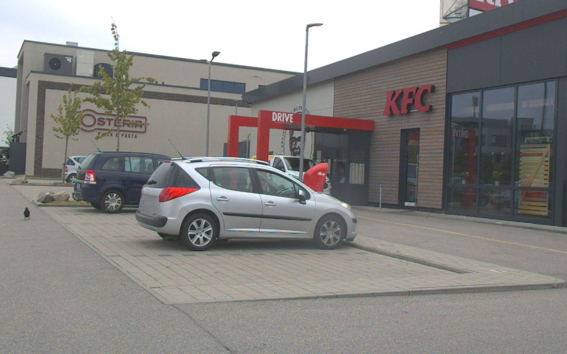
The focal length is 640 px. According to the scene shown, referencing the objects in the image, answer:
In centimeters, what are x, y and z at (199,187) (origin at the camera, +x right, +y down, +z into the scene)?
(-140, 17, 1069)

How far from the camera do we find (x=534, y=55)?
1952 cm

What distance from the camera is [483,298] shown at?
7753 millimetres

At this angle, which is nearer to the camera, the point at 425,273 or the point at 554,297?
the point at 554,297

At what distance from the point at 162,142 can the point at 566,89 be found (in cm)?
3379

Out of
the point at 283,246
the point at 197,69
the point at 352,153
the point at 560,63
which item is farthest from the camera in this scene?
the point at 197,69

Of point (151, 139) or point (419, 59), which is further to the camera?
point (151, 139)

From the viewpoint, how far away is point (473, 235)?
15.3m

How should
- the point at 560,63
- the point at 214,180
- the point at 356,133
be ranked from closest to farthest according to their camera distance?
the point at 214,180 → the point at 560,63 → the point at 356,133

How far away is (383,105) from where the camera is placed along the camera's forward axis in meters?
26.5

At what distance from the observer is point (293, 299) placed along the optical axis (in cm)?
699

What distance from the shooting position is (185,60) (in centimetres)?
5292

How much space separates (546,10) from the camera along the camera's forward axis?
61.5ft

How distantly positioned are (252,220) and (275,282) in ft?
10.6

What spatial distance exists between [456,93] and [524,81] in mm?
2974

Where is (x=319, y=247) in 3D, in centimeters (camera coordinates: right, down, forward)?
(67, 125, 1211)

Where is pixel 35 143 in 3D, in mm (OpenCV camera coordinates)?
(-17069, -2180, 43838)

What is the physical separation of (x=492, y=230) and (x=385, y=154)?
385 inches

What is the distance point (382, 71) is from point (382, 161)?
3519mm

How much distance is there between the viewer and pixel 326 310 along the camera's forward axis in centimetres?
662

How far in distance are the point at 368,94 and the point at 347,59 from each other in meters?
1.93

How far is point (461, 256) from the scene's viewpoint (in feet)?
36.1

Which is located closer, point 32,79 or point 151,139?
point 32,79
